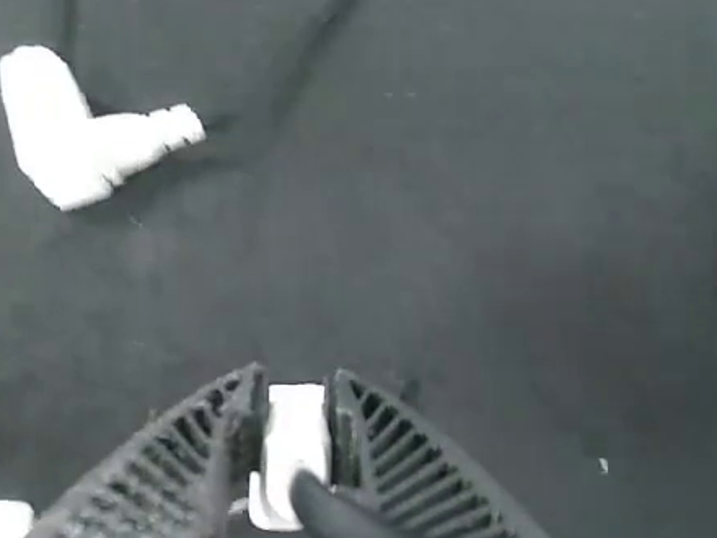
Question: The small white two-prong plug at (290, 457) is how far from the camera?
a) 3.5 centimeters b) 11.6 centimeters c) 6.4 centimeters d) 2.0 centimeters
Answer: b

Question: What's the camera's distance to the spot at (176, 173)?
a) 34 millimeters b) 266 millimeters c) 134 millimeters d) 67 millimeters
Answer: b

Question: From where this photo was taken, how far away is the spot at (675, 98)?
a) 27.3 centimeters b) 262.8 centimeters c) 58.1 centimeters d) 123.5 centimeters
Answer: a

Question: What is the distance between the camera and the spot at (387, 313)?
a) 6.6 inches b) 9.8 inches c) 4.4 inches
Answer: b

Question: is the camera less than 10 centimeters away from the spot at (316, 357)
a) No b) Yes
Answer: a

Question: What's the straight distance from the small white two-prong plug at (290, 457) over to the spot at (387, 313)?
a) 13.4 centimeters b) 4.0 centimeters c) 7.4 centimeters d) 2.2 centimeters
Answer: a

